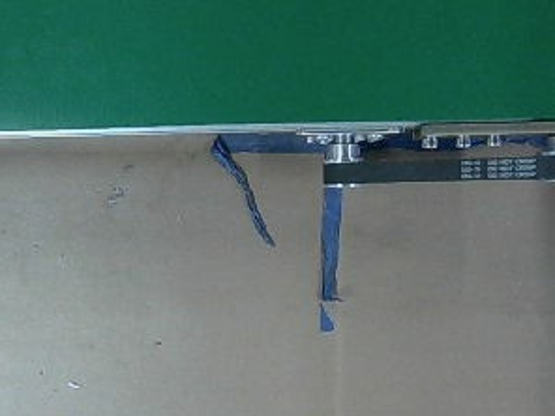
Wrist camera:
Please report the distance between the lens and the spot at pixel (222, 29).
40.4 cm
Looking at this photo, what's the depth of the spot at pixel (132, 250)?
47.3 cm
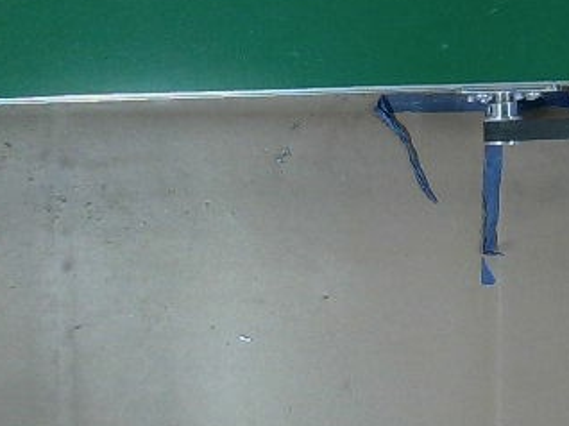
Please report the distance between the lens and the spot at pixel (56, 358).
50.6 cm
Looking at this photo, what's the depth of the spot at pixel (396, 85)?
39.1 cm
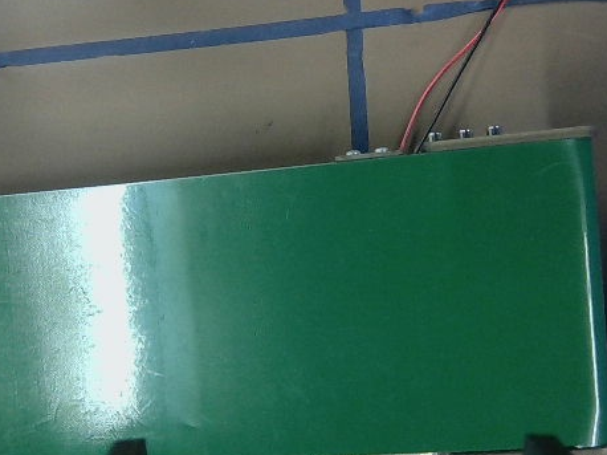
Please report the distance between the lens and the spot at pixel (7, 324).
33.3 cm
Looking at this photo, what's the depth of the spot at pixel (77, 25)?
39.1 cm
